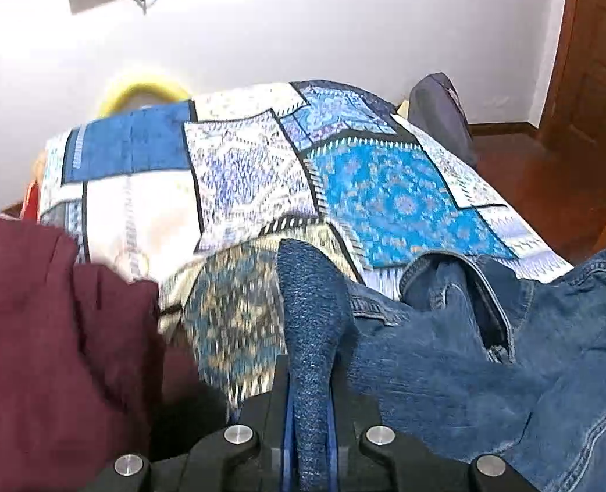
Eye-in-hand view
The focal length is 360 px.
Please identify which of pixel (141, 236) and pixel (110, 325) is nearest the camera. -> pixel (110, 325)
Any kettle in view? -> no
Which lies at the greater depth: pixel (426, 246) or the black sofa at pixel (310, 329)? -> I can't find the black sofa in this picture.
Give a pixel on the blue patchwork quilt, and its distance along the optical axis in metres. -> (287, 174), 0.517 metres
